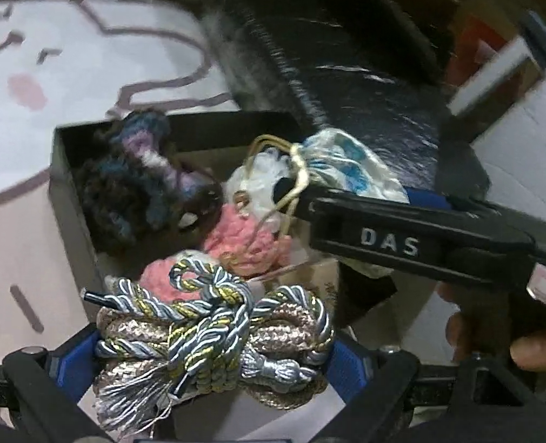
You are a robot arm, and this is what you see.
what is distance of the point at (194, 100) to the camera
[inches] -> That's 14.8 inches.
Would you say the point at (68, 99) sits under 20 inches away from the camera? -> yes
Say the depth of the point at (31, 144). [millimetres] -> The point at (31, 144) sits about 265 millimetres away.
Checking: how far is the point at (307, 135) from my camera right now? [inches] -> Around 13.4 inches.
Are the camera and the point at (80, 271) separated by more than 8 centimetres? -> yes
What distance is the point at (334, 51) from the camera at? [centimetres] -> I'd say 38.9 centimetres.
